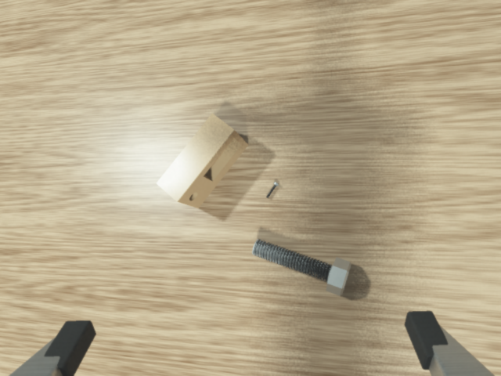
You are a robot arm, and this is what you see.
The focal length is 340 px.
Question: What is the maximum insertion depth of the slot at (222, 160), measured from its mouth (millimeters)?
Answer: 10 mm

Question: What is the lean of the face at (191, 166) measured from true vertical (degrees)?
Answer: 90 degrees

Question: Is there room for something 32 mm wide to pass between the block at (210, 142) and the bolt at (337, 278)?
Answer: yes

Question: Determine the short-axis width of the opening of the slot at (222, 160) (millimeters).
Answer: 20 mm

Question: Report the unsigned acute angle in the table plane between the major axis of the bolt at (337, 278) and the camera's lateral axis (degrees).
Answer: 20 degrees

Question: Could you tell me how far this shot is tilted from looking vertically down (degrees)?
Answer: 21 degrees

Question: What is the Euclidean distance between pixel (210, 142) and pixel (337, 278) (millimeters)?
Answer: 157 mm

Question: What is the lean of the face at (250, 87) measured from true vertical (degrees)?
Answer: 90 degrees

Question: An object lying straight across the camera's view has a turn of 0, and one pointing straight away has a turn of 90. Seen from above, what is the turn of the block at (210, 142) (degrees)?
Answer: 50 degrees

